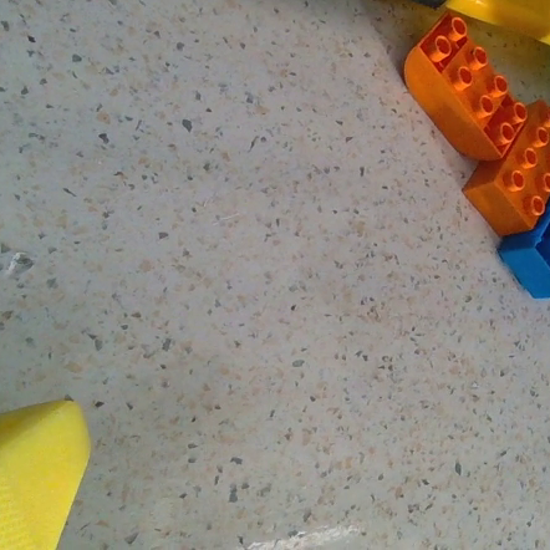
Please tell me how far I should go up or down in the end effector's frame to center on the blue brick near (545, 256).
down by 3.2 centimeters
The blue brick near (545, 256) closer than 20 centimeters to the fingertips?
yes
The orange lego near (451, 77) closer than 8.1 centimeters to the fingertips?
no
